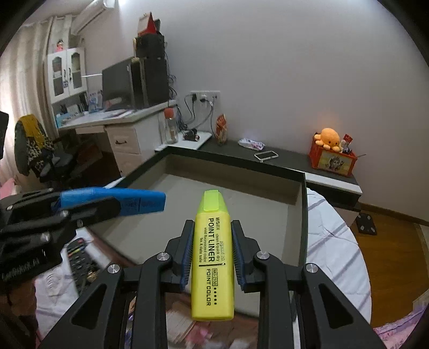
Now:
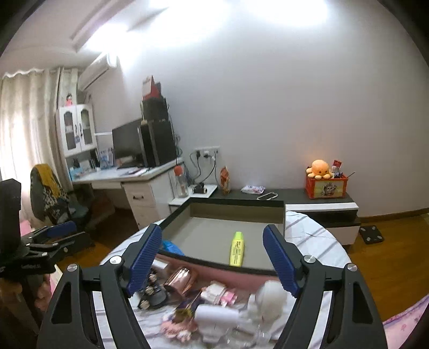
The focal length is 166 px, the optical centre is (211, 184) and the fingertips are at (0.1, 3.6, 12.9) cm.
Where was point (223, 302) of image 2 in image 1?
[188, 343]
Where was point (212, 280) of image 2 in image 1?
[176, 301]
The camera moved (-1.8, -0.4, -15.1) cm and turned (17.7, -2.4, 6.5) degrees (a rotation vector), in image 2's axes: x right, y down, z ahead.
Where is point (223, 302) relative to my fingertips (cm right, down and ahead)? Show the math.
In image 1: (188, 343)
Lens distortion: too large to triangulate
Estimated depth ≈ 20.2 cm
Right of the camera ≈ 1.8 cm
Down from the camera ≈ 17.8 cm
From the fingertips = (right, down, depth) − fingertips = (1.8, 17.8, 20.2) − (0.1, 3.6, 12.9) = (1.7, 14.2, 7.3) cm
Is that point where the fingertips would close? no
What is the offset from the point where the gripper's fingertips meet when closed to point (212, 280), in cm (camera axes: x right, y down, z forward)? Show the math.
In image 1: (176, 301)
Lens distortion: large, but it mostly cancels out here
Without the rotation = (176, 301) rotated by (-17.7, 2.4, -6.5) degrees = (194, 406)
Shift in y = 406 − 280 = 126 px
Pixels from centre = 406 − 184 = 222 px
Depth = (focal length × move down − pixels from centre × move ahead) / shift = (166 × (-0.4) − 222 × (-15.1)) / 126 = (-66.4 − (-3352.2)) / 126 = 3285.8 / 126 = 26.1 cm
Right of the camera ≈ 0.3 cm
Down from the camera ≈ 17.2 cm
From the fingertips = (right, down, depth) − fingertips = (0.3, 17.2, 26.1) − (0.1, 3.6, 12.9) = (0.2, 13.6, 13.2) cm
Is that point where the fingertips would close? no
